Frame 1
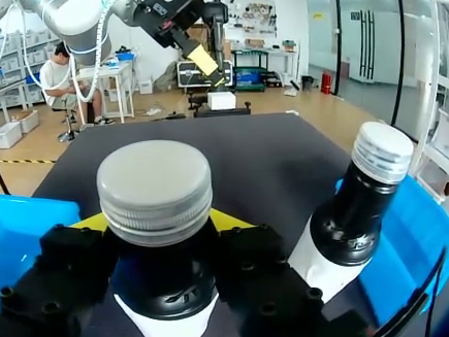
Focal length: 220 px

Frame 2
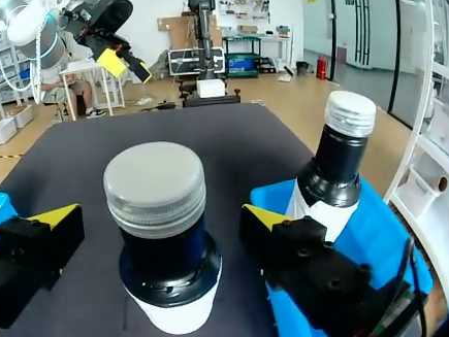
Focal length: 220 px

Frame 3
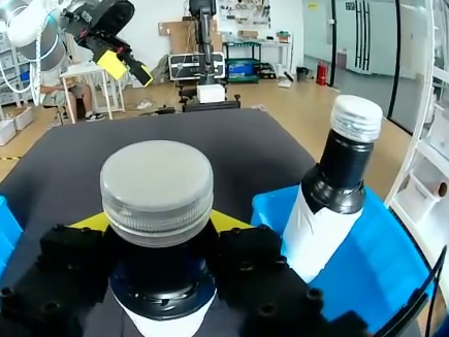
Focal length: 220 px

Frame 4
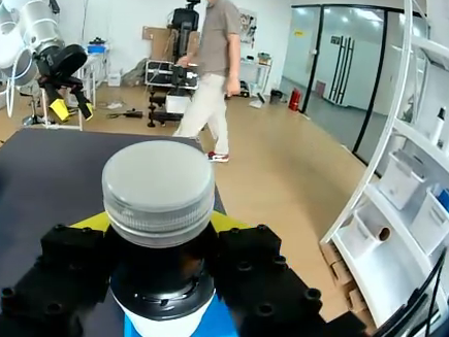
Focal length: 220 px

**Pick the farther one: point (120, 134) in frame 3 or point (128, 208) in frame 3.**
point (120, 134) in frame 3

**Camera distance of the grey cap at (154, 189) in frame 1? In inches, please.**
2.8

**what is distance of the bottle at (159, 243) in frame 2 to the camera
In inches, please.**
3.1

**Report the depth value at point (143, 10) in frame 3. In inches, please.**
118.5

